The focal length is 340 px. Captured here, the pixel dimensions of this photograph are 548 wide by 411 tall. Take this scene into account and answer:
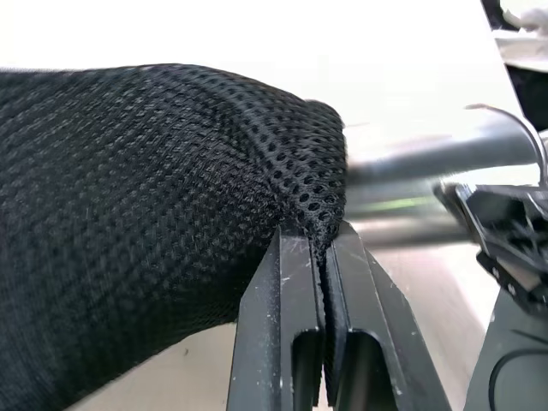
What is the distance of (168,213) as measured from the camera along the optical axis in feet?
0.271

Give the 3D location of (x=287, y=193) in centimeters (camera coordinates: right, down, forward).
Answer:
(0.3, -0.3, 7.8)

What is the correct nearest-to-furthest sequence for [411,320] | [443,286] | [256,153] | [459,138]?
[411,320], [256,153], [459,138], [443,286]

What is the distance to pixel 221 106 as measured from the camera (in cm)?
9.0

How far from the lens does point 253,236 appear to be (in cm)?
8.4

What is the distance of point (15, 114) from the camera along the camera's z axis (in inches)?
3.26

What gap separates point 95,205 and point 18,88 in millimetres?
38

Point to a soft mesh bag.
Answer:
(154,198)

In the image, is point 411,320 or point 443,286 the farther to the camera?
point 443,286

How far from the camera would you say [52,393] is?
7.6 centimetres

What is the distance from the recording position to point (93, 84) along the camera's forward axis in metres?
0.091

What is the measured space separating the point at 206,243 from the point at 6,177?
4.9cm

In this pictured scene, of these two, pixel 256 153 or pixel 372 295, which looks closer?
pixel 372 295

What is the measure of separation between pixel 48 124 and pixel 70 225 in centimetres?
2.8

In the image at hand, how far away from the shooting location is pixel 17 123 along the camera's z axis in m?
0.082

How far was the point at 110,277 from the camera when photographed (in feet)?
0.247

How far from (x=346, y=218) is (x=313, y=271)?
2.9cm

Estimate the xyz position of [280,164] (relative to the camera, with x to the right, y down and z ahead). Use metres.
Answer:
(0.002, -0.010, 0.081)
